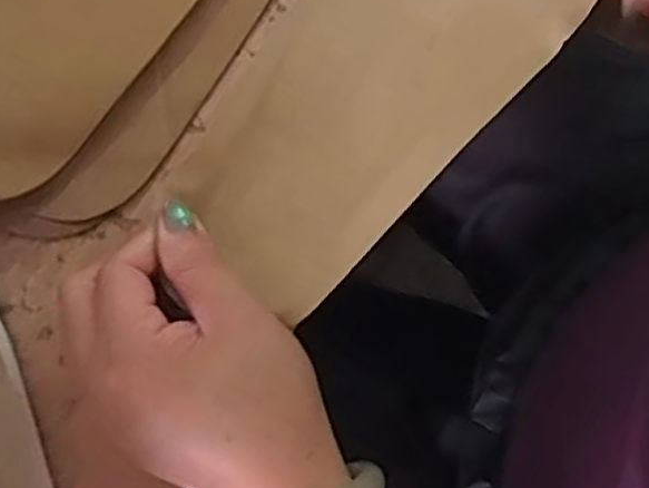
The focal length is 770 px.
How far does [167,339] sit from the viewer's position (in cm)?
29.6

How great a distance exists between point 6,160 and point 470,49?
0.215 metres

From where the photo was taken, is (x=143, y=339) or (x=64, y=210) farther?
(x=64, y=210)

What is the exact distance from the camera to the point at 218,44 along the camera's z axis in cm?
36.9

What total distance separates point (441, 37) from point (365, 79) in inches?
1.55

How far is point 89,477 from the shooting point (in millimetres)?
376

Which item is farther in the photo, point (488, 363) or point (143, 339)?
point (488, 363)

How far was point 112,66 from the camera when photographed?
1.190 feet

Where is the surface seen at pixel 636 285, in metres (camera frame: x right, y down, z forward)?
(0.151, 0.020, 0.361)

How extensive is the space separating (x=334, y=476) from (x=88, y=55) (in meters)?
0.216

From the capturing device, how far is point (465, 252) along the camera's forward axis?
54.0 cm

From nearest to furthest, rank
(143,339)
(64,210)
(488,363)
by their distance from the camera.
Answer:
1. (143,339)
2. (64,210)
3. (488,363)

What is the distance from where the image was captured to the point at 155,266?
321mm

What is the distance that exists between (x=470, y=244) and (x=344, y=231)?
224 millimetres

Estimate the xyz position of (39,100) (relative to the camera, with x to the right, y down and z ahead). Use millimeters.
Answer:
(-129, -67, 364)

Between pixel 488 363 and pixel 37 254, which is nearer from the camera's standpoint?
pixel 37 254

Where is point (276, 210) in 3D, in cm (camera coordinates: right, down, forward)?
(-1.9, -1.6, 33.3)

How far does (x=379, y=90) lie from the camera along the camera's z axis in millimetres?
339

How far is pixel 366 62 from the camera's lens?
0.340 metres

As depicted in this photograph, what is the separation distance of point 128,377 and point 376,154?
0.133 meters

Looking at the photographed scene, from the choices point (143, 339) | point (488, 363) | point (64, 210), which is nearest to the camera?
point (143, 339)

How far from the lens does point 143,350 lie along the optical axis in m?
0.292
